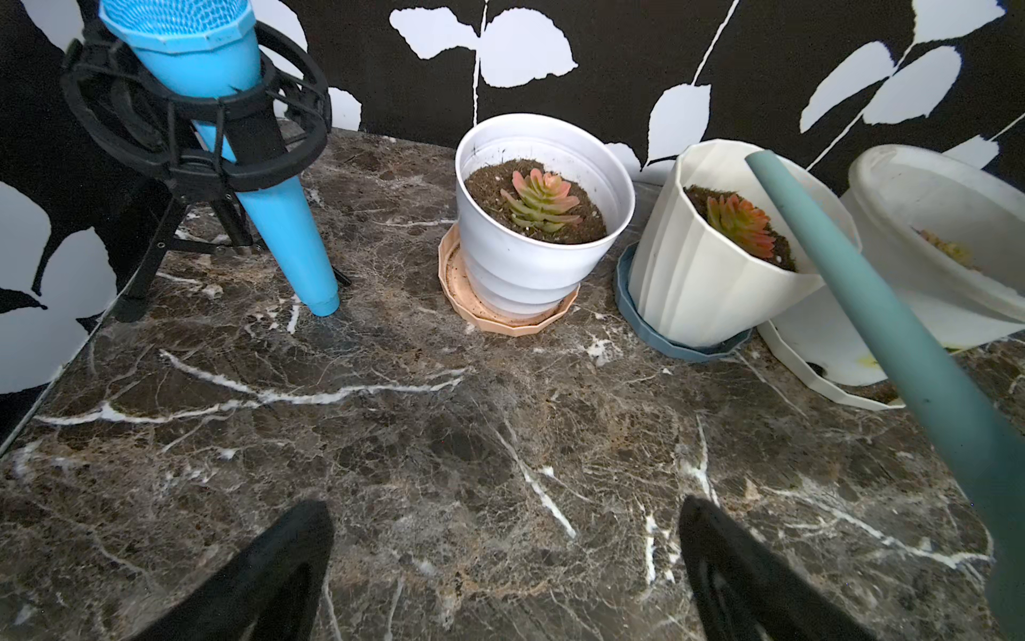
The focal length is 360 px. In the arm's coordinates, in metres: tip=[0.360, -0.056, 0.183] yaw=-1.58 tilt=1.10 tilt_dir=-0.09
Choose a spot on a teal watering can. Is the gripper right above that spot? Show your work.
Teal watering can: at (920, 377)
Where the gripper would land: (465, 558)
Offset right in the picture ~ 0.173 m
Offset up in the picture ~ 0.051 m
Picture right, in the arm's axes = (cos(yaw), sin(yaw)) = (cos(-1.58), sin(-1.58)) = (-0.009, -1.000)
Picture up, in the arm's axes = (-sin(yaw), cos(yaw)) = (1.000, -0.009)
Move = offset right * picture right + offset up * picture up = 0.173 * (-0.009, -1.000) + 0.051 * (1.000, -0.009) = (0.049, -0.173) m
Target = tip + move = (0.360, -0.056) + (0.049, -0.173) = (0.409, -0.229) m
Length of the move = sqrt(0.049**2 + (-0.173)**2) = 0.180 m
Lined up (within 0.02 m)? 0.180 >= 0.02, so no
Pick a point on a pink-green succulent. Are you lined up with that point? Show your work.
Pink-green succulent: at (546, 203)
Where the gripper would land: (465, 558)
Offset right in the picture ~ 0.042 m
Offset up in the picture ~ 0.203 m
Picture right, in the arm's axes = (cos(yaw), sin(yaw)) = (cos(-1.58), sin(-1.58)) = (-0.009, -1.000)
Picture up, in the arm's axes = (-sin(yaw), cos(yaw)) = (1.000, -0.009)
Move = offset right * picture right + offset up * picture up = 0.042 * (-0.009, -1.000) + 0.203 * (1.000, -0.009) = (0.203, -0.044) m
Target = tip + move = (0.360, -0.056) + (0.203, -0.044) = (0.563, -0.100) m
Length of the move = sqrt(0.203**2 + (-0.044)**2) = 0.208 m
Lined up (within 0.02 m)? 0.208 >= 0.02, so no
